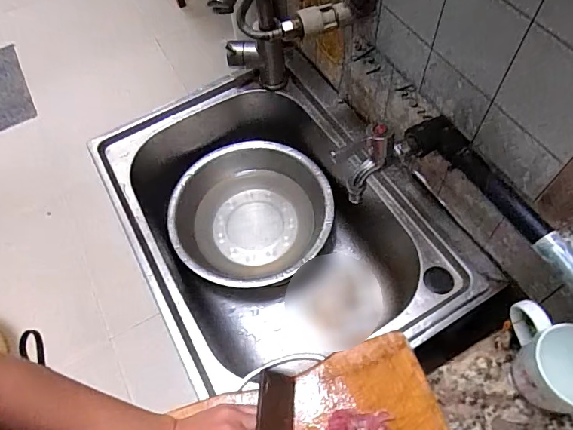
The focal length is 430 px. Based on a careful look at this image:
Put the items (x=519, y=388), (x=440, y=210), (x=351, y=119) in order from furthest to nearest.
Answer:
(x=351, y=119) > (x=440, y=210) > (x=519, y=388)

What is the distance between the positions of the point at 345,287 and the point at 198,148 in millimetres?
367

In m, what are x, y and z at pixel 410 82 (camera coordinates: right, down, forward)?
(0.149, -0.159, 0.516)

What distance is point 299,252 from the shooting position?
74.5 cm

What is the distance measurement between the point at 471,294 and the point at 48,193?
162.0 centimetres

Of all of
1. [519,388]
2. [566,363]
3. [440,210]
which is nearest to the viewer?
[566,363]

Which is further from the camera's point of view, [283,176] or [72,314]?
[72,314]

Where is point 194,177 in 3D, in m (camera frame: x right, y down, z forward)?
(-0.167, -0.068, 0.782)

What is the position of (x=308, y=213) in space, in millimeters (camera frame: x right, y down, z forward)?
(40, -2, 780)

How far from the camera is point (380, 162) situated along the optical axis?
0.462m

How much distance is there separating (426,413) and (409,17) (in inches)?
16.57

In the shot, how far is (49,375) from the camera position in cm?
37.8

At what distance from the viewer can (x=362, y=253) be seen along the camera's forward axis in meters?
0.750

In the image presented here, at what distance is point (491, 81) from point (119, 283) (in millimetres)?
1515

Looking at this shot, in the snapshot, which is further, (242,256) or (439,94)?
(242,256)

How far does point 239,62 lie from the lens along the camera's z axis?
2.310ft

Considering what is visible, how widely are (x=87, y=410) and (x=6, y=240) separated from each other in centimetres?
154.3

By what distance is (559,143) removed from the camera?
0.373 meters

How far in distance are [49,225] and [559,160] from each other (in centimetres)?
170.0

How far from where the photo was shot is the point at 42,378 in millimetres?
371

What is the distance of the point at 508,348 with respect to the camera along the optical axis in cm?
48.7

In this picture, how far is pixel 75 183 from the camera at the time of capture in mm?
1642

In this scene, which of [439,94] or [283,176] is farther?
[283,176]
